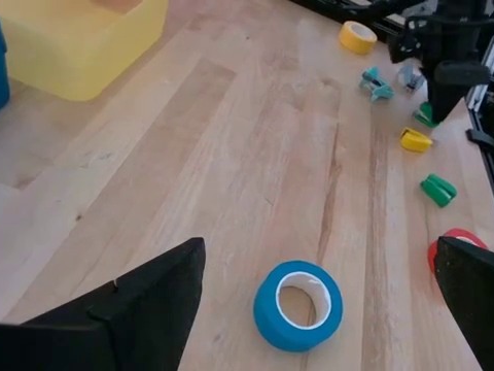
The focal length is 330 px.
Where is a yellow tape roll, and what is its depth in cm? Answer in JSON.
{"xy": [357, 37], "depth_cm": 54.5}
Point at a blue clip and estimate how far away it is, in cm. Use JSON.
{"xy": [373, 82], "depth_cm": 49.1}
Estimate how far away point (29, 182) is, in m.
0.248
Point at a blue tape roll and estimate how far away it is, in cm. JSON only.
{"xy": [293, 338], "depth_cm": 22.0}
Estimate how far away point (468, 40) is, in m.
0.397
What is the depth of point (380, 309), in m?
0.280
